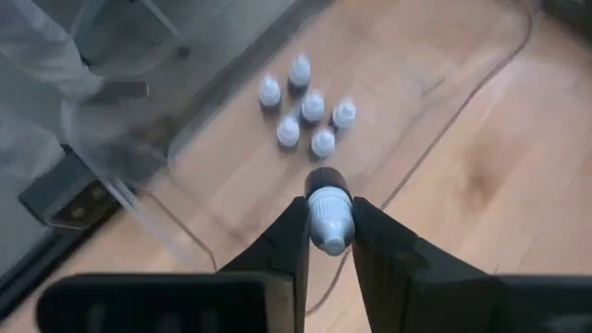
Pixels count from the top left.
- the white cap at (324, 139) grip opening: 0.018 metres
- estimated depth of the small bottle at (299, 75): 0.250 metres
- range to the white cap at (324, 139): 0.228 metres
